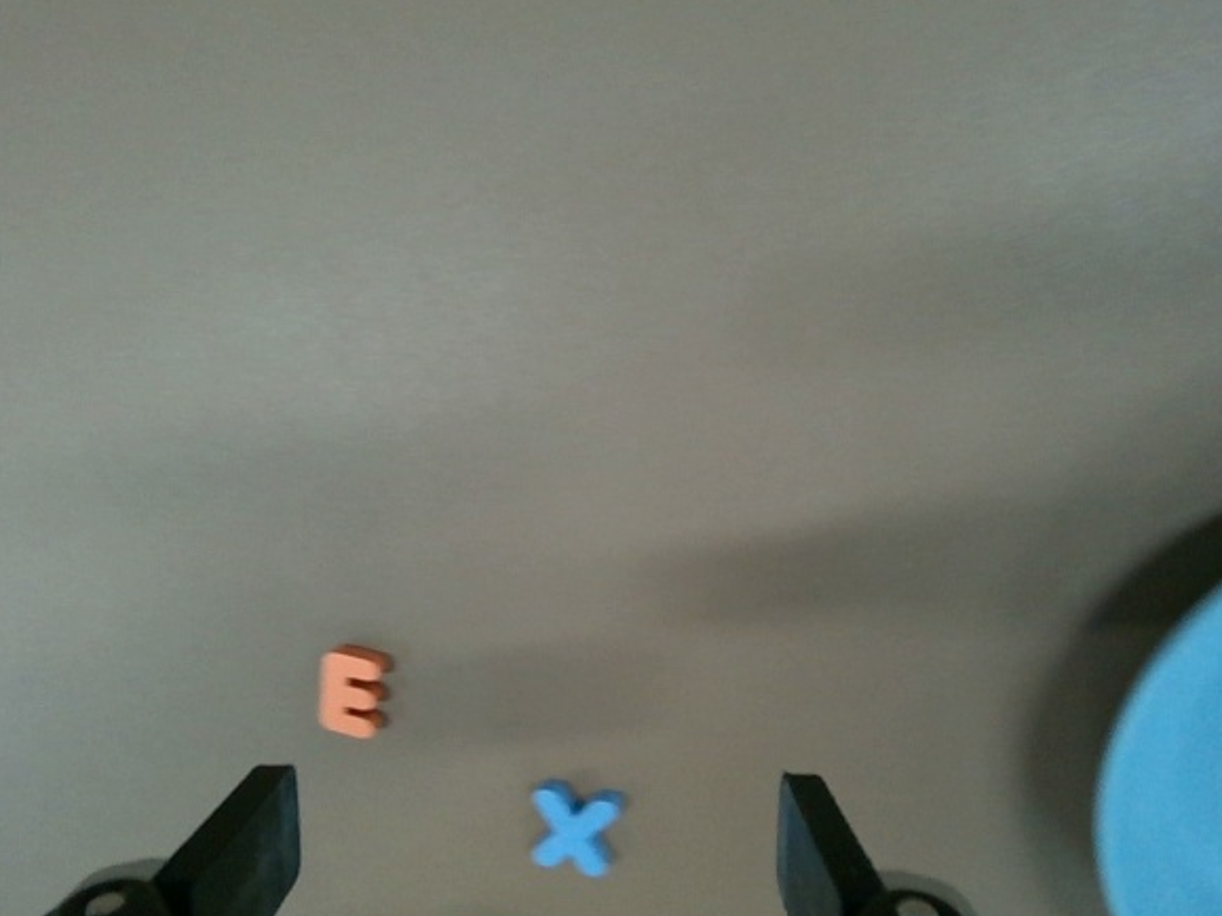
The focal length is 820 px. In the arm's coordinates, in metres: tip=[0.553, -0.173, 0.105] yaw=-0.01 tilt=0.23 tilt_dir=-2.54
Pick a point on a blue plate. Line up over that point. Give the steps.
Blue plate: at (1178, 800)
Going straight down, the gripper lands at: (622, 617)
Offset right in the image ≈ 0.172 m
Offset up in the image ≈ -0.049 m
Image right, in the arm's axes = (cos(yaw), sin(yaw)) = (cos(-0.01), sin(-0.01)) = (1.000, -0.010)
Image up, in the arm's axes = (-sin(yaw), cos(yaw)) = (0.010, 1.000)
Move = offset right × image right + offset up × image up = 0.172 × (1.000, -0.010) + (-0.049) × (0.010, 1.000) = (0.172, -0.051) m
New position = tip + move = (0.553, -0.173) + (0.172, -0.051) = (0.725, -0.224) m
Distance to move = √(0.172² + (-0.051)²) = 0.179 m
Lined up to begin with (within 0.02 m)? 0.179 ≥ 0.02, so no
